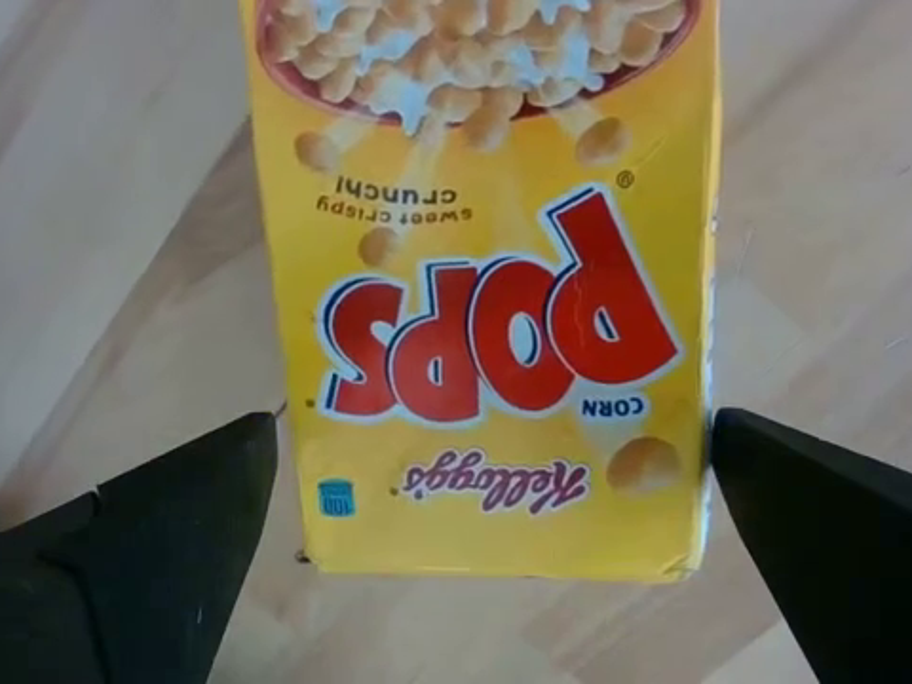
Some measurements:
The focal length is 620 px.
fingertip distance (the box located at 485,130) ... 5 centimetres
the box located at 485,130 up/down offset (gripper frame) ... up: 5 centimetres
